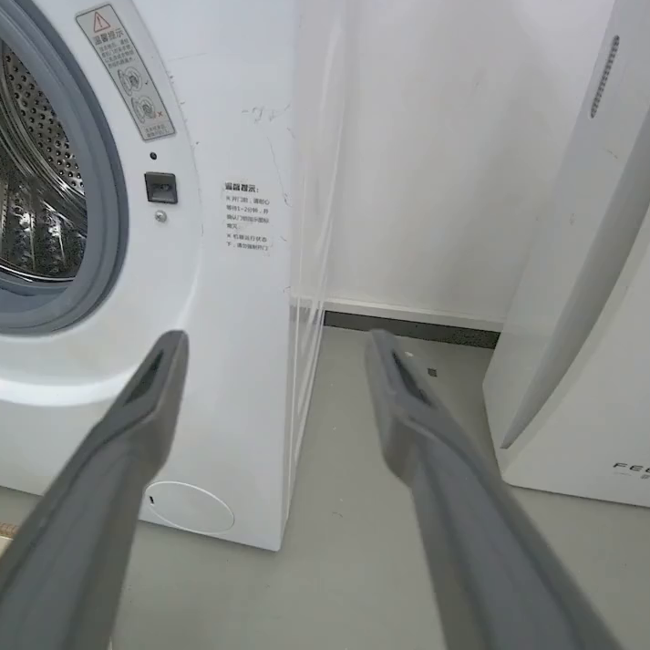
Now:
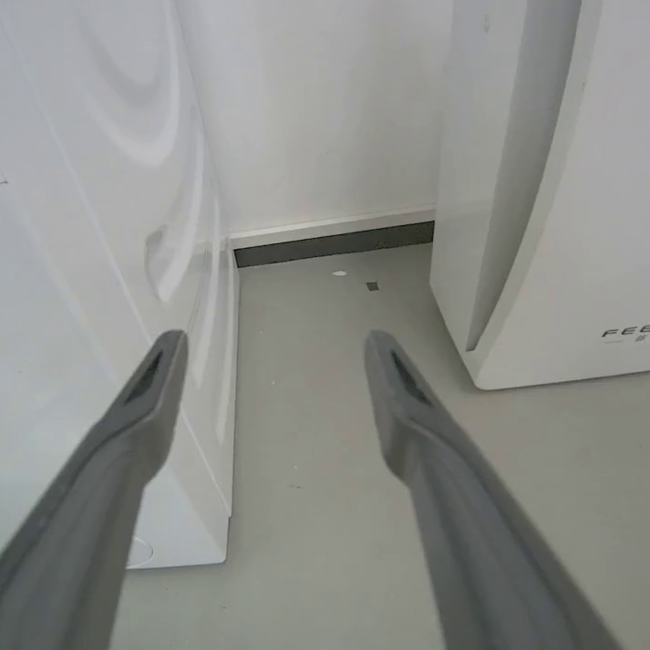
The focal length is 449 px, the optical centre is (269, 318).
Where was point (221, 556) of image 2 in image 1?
[277, 546]
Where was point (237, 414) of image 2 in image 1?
[303, 444]
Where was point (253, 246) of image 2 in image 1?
[341, 312]
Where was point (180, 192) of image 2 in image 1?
[319, 272]
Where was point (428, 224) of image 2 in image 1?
[494, 334]
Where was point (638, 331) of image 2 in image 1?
[644, 470]
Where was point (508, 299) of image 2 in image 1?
[544, 416]
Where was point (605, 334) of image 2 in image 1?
[616, 465]
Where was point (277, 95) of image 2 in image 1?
[398, 206]
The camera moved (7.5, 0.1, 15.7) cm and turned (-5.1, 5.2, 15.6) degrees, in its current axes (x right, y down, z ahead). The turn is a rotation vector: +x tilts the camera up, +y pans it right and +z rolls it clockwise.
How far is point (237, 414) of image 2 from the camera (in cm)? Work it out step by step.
In image 1: (303, 444)
Lens distortion: small
Corrected for the turn = (303, 444) rotated by (5.1, -5.2, -15.6) degrees = (289, 394)
Shift in x = 289 − 237 = 52 px
Pixels from centre = 289 − 269 = 20 px
Depth = (focal length × move right − pixels from centre × move ahead) ÷ shift = (449 × 7.5 − 20 × 15.7) ÷ 52 = (3367.5 − 314) ÷ 52 = 3053.5 ÷ 52 = 58.7 cm
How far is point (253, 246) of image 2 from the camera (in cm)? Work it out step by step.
In image 1: (341, 312)
Lens distortion: small
Corrected for the turn = (341, 312) rotated by (5.1, -5.2, -15.6) degrees = (291, 259)
Shift in x = 291 − 253 = 38 px
Pixels from centre = 291 − 269 = 22 px
Depth = (focal length × move right − pixels from centre × move ahead) ÷ shift = (449 × 7.5 − 22 × 15.7) ÷ 38 = (3367.5 − 345.4) ÷ 38 = 3022.1 ÷ 38 = 79.5 cm
